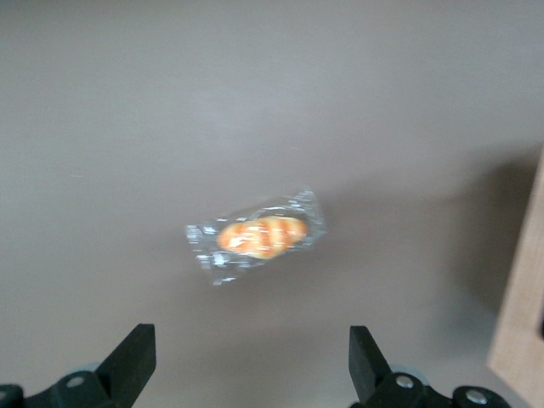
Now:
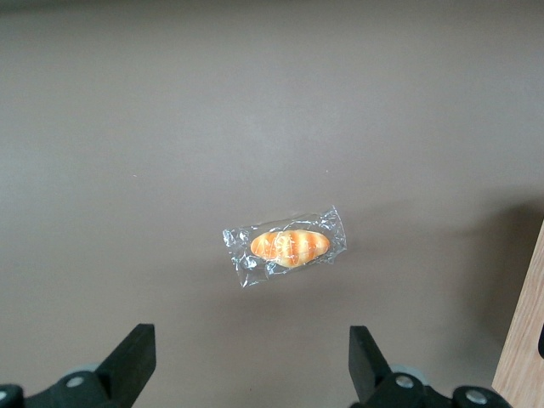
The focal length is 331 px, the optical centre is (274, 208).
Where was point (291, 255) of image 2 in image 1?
[265, 246]
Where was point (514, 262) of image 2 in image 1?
[504, 225]
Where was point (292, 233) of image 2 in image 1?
[264, 221]
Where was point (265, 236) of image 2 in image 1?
[234, 228]
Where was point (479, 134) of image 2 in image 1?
[460, 89]
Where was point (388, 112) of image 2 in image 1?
[357, 73]
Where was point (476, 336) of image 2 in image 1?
[468, 306]
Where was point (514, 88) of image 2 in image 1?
[497, 32]
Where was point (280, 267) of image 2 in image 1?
[255, 259]
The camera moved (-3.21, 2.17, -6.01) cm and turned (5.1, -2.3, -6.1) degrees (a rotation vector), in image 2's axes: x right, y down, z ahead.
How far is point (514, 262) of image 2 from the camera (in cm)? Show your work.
Match in image 1: (504, 225)
Lens distortion: small
With the camera's turn undone = (504, 225) rotated by (-5.1, 2.3, 6.1) degrees = (522, 282)
Shift in y = 282 - 262 = 20 px
Pixels from centre = 282 - 208 = 74 px
Depth = (focal length * move down - pixels from centre * move ahead) / shift = (331 * 2.17 - 74 * (-6.01)) / 20 = (718.27 - (-444.74)) / 20 = 1163.01 / 20 = 58.2 cm
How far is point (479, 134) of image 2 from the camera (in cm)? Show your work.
Match in image 1: (460, 89)
Lens distortion: small
With the camera's turn undone = (460, 89) rotated by (-5.1, 2.3, 6.1) degrees = (483, 140)
Shift in y = 140 - 134 = 6 px, too small to triangulate
Depth by eye: about 56.2 cm
